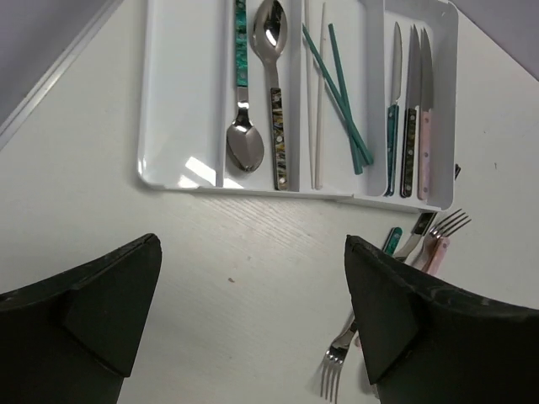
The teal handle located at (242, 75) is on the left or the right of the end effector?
Left.
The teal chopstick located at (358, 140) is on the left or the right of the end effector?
Right.
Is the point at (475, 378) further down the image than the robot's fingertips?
Yes.
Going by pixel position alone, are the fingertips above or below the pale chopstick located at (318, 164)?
Below.
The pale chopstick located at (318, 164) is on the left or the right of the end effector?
Right.
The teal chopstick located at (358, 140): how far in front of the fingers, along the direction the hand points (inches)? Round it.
9 in.
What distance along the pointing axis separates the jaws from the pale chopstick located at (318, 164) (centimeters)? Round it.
20 cm.
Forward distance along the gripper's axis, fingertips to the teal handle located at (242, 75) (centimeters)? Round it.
25 cm.
